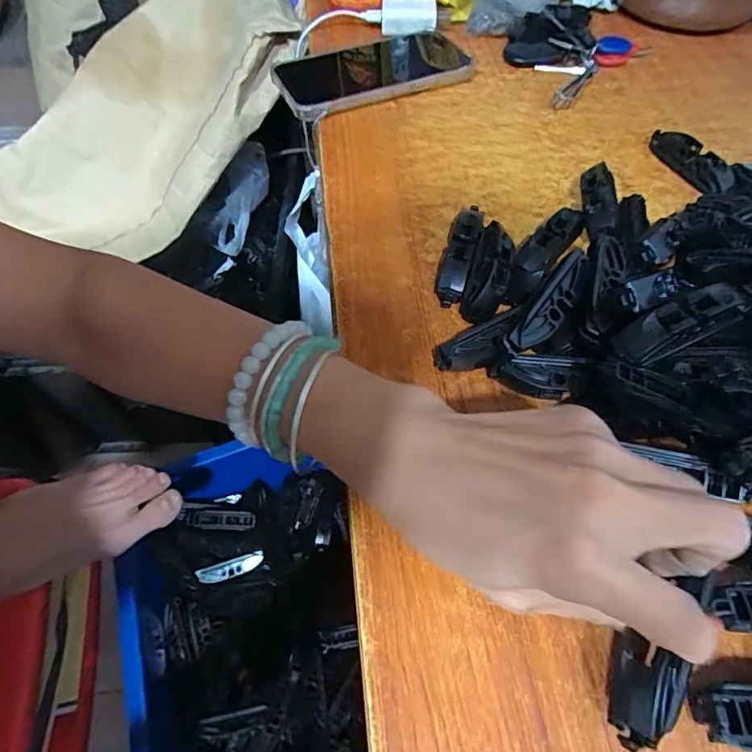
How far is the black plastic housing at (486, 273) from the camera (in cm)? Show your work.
Endpoints: (499, 223), (470, 324)
Physical size: about 6.3 cm
Size in pixels = sqrt((499 - 470)^2 + (324 - 223)^2) = 105 px
Focal length: about 490 px
Distance from the camera = focal length * physical size / size in pixels = 490 * 6.3 / 105 = 29.4 cm
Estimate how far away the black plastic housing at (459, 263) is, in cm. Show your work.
Endpoints: (474, 205), (441, 306)
Physical size: about 6.7 cm
Size in pixels = sqrt((474 - 441)^2 + (306 - 205)^2) = 106 px
Distance from the camera = focal length * physical size / size in pixels = 490 * 6.7 / 106 = 31.0 cm
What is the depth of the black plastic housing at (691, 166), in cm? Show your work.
Endpoints: (653, 132), (728, 189)
Physical size: about 7.0 cm
Size in pixels = sqrt((728 - 653)^2 + (189 - 132)^2) = 94 px
Distance from the camera = focal length * physical size / size in pixels = 490 * 7.0 / 94 = 36.5 cm
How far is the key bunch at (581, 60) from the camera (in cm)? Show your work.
Endpoints: (502, 54), (646, 50)
Physical size: about 13.4 cm
Size in pixels = sqrt((646 - 502)^2 + (54 - 50)^2) = 144 px
Distance from the camera = focal length * physical size / size in pixels = 490 * 13.4 / 144 = 45.6 cm
